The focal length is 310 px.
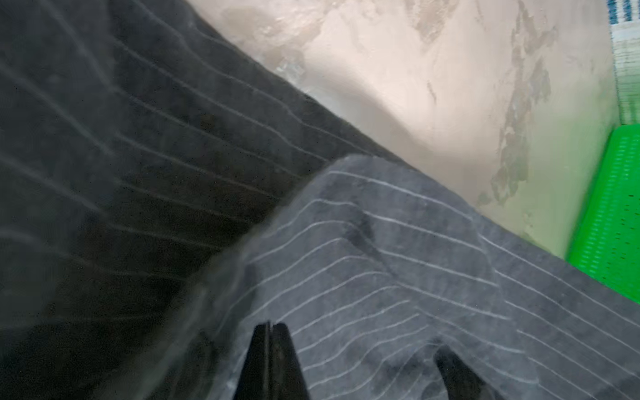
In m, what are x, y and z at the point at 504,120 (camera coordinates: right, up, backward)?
(0.168, 0.071, -0.310)

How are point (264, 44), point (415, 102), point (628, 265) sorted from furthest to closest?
point (628, 265), point (415, 102), point (264, 44)

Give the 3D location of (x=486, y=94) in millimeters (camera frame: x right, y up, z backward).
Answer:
(137, 85, -276)

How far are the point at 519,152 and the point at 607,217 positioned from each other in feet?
1.013

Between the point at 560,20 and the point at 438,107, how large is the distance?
236 millimetres

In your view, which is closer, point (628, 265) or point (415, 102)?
point (415, 102)

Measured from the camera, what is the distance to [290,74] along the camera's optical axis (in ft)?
0.463

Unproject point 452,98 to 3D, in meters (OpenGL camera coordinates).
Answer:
(0.097, 0.073, -0.242)

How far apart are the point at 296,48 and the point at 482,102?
0.648 ft

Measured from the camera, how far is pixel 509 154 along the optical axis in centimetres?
33.3

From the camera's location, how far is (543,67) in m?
0.348

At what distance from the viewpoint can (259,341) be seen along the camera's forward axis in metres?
0.084

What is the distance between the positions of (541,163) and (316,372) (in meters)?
0.370

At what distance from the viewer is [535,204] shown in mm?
415

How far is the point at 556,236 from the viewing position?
498mm

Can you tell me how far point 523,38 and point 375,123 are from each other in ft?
0.695

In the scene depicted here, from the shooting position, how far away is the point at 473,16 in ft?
0.779

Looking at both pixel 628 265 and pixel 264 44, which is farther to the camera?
pixel 628 265

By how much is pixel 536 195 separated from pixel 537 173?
2.8 cm

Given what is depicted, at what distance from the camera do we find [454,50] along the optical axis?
0.231m

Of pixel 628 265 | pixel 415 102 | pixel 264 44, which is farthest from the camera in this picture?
pixel 628 265

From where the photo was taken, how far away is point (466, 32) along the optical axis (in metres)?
0.236
